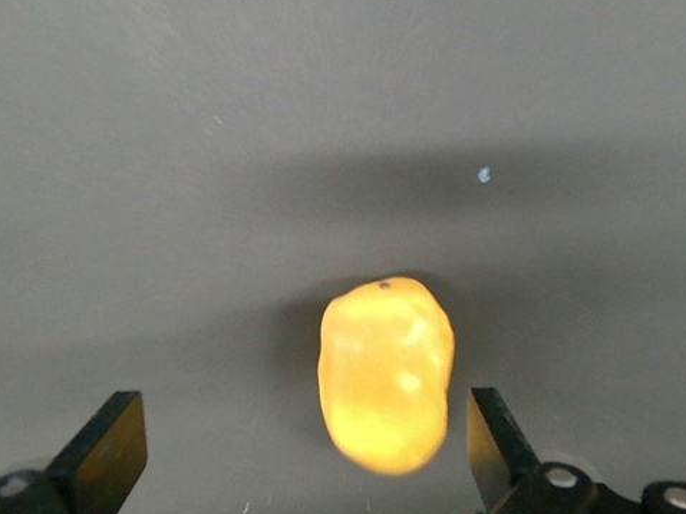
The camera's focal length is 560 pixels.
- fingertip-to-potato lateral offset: 2.9 centimetres right
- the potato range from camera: 23.5 centimetres
